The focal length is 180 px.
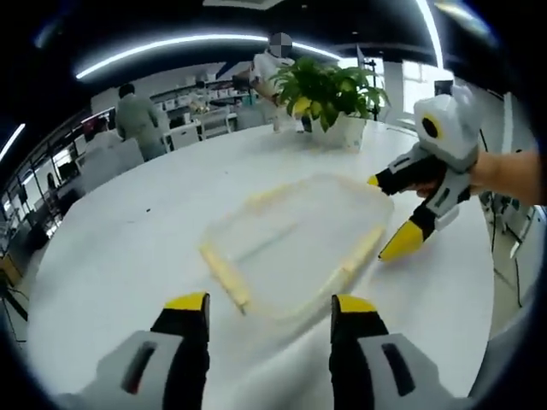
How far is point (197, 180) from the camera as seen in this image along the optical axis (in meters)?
0.421

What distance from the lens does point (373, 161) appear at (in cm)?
43.8

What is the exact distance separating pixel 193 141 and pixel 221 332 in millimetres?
2922

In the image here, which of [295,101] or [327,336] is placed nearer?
[327,336]

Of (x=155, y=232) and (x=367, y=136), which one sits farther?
(x=367, y=136)

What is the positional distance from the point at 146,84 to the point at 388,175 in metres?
5.961

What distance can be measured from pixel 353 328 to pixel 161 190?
477mm

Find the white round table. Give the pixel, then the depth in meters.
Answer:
(129, 248), 0.234 meters

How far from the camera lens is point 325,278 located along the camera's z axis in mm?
177

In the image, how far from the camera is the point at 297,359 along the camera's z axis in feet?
0.365

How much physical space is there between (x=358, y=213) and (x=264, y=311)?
0.201 meters

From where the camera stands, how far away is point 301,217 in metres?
0.266

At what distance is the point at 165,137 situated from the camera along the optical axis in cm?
222.8

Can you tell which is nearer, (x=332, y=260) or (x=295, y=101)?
(x=332, y=260)

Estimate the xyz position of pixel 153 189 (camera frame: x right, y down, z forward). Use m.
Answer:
(-0.327, -0.064, 0.425)

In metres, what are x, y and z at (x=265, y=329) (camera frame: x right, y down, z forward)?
(-0.004, 0.106, 0.138)

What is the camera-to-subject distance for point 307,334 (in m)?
0.130

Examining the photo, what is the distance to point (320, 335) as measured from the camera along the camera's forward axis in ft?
0.418
